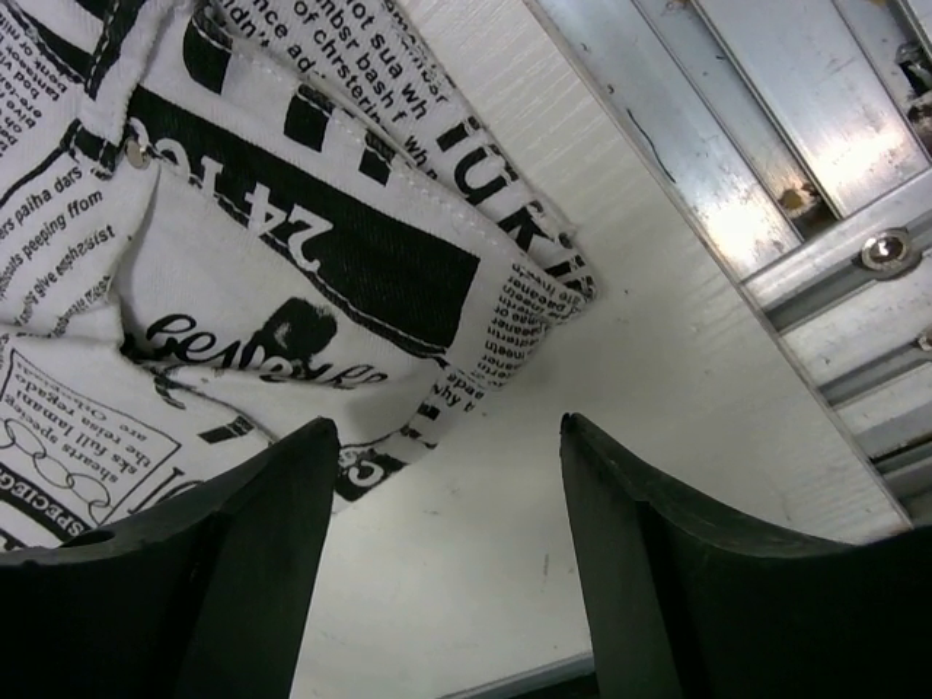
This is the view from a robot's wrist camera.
### Do I correct left or right to get aligned with the printed cloth at (267, 226)? Use a full sentence.
The side of the gripper that the printed cloth at (267, 226) is on is the left.

### How far does the hand need to go straight ahead to be even with the printed cloth at (267, 226), in millimeters? Use a full sentence.
Along the gripper's pointing direction, the printed cloth at (267, 226) lies ahead of the fingertips by 38 millimetres.

